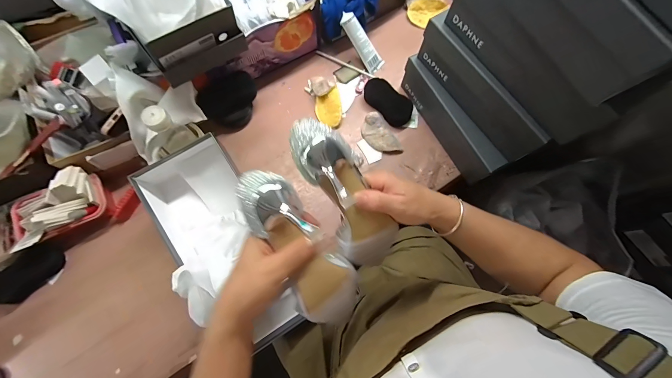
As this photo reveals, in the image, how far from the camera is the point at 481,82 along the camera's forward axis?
496 millimetres

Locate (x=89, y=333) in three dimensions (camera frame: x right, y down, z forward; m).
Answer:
(-0.476, 0.279, 0.547)

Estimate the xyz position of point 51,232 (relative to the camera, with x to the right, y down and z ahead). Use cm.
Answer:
(-54.3, 8.4, 54.1)

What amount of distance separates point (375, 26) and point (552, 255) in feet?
2.328

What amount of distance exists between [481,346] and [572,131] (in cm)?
33.8

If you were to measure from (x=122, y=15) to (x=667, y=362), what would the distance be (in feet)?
2.249

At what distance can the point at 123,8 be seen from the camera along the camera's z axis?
402mm

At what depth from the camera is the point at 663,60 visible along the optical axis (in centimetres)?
27.5

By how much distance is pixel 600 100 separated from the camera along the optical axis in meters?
0.342

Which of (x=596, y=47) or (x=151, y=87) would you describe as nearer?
(x=596, y=47)

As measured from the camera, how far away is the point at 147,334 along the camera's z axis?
22.01 inches

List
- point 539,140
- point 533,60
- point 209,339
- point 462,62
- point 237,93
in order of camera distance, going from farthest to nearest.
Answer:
1. point 237,93
2. point 462,62
3. point 539,140
4. point 533,60
5. point 209,339

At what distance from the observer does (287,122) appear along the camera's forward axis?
2.204ft

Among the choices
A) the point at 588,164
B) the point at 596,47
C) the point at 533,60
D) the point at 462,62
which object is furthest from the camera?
the point at 588,164

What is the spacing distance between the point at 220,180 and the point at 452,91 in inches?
19.72

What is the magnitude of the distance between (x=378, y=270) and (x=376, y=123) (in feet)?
1.076

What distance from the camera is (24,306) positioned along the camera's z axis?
1.814 ft

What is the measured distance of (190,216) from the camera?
0.566 meters

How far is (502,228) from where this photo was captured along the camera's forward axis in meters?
0.356

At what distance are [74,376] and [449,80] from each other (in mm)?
911

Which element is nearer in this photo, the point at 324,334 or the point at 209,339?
the point at 209,339

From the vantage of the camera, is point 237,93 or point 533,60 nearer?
point 533,60

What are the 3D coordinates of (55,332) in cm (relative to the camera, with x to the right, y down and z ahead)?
(-54.2, 27.7, 54.5)
